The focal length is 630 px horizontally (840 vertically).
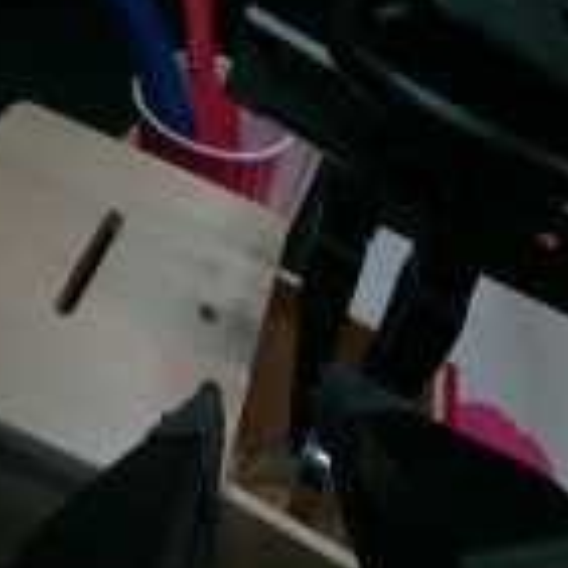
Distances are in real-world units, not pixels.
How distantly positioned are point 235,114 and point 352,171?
0.237 m

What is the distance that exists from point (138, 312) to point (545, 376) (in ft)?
1.206

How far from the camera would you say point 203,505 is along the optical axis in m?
0.112

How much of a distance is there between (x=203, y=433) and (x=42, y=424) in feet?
0.379

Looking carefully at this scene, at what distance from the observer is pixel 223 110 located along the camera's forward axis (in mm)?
422

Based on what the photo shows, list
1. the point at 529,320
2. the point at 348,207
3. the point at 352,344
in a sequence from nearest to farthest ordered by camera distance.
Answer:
the point at 348,207
the point at 352,344
the point at 529,320

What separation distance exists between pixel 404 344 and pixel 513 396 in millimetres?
283

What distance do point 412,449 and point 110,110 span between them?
0.512m

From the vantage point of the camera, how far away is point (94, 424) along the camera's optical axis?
21.3 centimetres

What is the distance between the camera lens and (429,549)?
0.273ft

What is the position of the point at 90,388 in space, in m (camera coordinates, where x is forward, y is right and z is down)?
(0.222, -0.069, 0.028)

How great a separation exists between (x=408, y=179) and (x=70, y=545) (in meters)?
0.152

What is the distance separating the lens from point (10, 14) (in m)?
0.621

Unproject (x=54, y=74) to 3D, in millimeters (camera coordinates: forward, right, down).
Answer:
(573, -212, -145)

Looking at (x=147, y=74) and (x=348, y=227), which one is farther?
(x=147, y=74)

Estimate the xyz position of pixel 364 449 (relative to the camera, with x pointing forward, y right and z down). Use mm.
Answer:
(110, 14, 22)

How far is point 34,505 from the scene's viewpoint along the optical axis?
224 mm

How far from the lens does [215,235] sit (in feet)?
0.975

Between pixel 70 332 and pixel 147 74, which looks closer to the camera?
pixel 70 332

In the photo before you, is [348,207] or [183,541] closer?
[183,541]

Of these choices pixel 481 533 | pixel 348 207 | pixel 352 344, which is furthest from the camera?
pixel 352 344

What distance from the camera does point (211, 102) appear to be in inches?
16.31

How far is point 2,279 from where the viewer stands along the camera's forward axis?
241 mm
